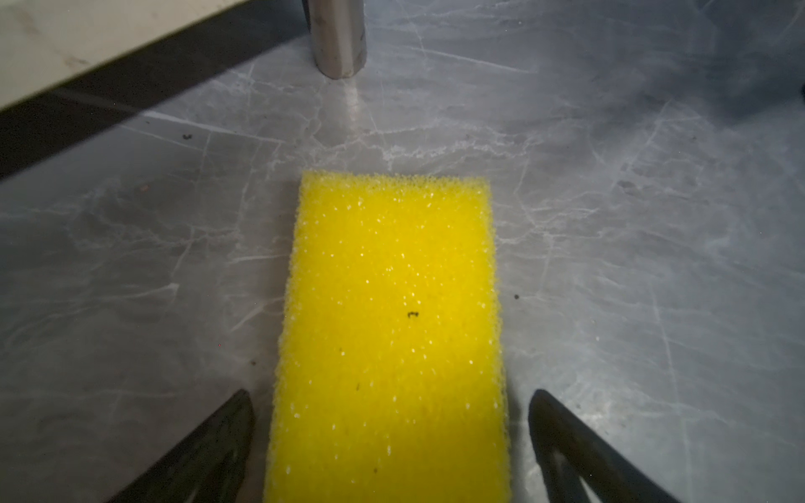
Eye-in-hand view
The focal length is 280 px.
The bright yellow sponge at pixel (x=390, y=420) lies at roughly 8.1 centimetres from the camera.
